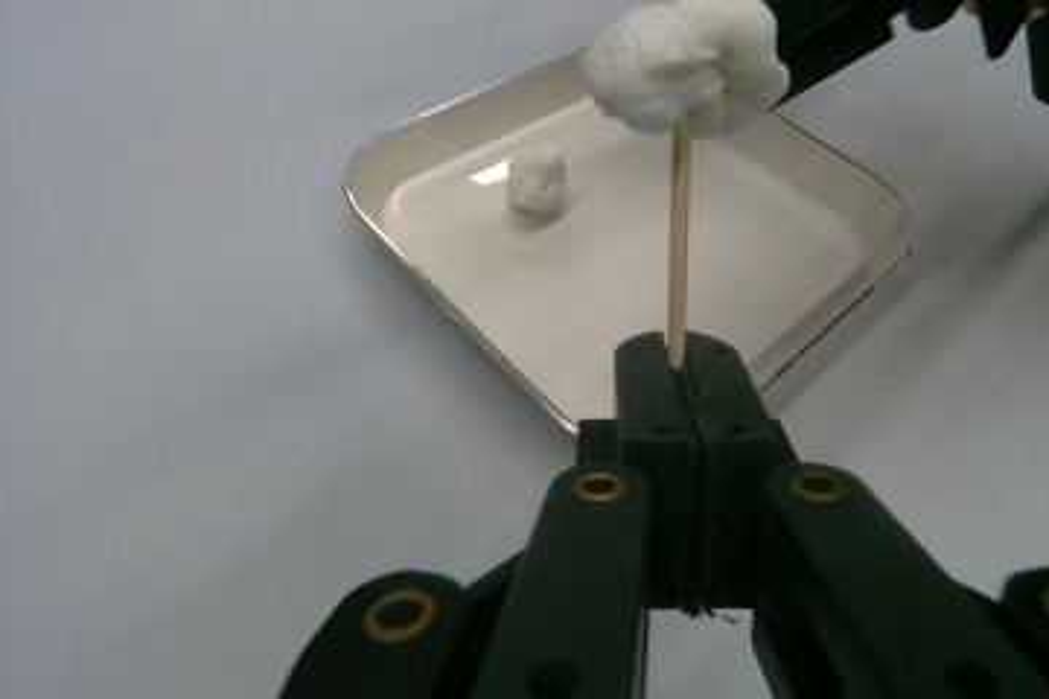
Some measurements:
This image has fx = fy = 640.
object width the white marshmallow seen at (534, 167): 2.0 cm
